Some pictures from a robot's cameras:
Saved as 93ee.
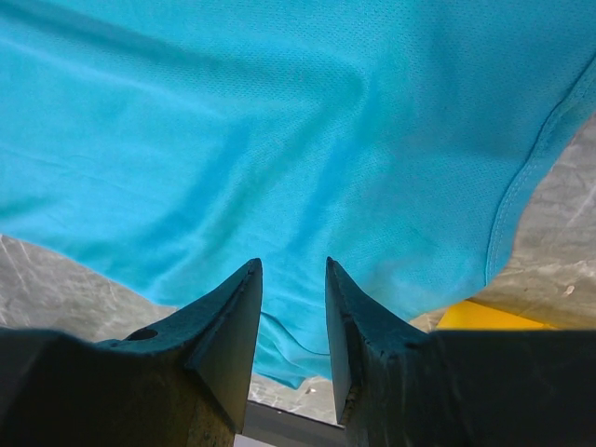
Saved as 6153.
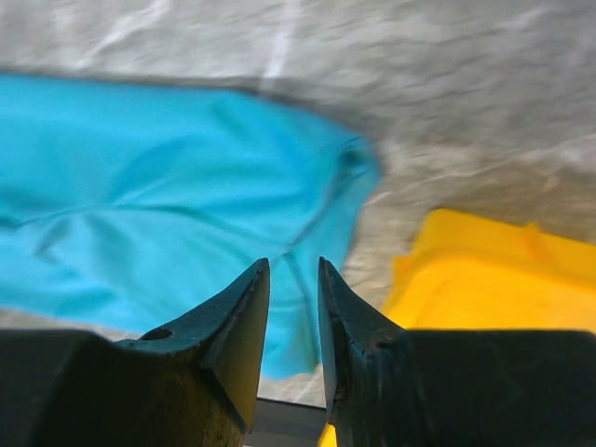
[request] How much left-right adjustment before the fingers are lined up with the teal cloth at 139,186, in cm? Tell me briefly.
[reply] For the teal cloth at 139,186: 9.6 cm left.
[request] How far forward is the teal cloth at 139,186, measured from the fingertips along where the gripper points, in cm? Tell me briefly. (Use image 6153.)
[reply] 7.6 cm ahead.
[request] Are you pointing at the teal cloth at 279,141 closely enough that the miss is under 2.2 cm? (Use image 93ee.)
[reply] yes
